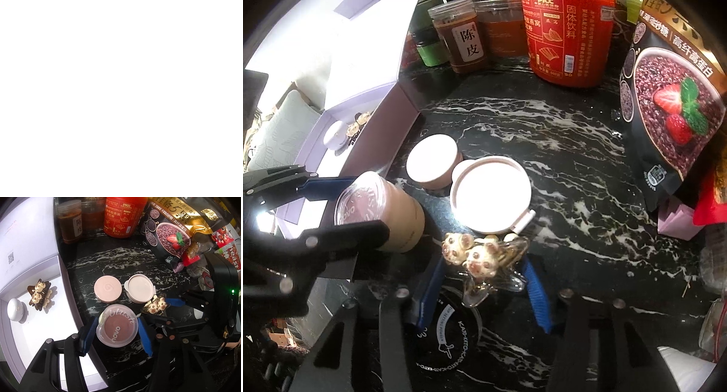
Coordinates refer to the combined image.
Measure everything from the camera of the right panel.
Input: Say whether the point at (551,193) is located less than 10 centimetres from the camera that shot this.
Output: No.
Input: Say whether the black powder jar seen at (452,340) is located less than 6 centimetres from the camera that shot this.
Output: No.
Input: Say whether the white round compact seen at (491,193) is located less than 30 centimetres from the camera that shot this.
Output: Yes.
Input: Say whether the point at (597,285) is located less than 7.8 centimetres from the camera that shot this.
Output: No.
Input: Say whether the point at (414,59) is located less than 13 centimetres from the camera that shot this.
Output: No.
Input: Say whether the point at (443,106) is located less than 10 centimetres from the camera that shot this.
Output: No.
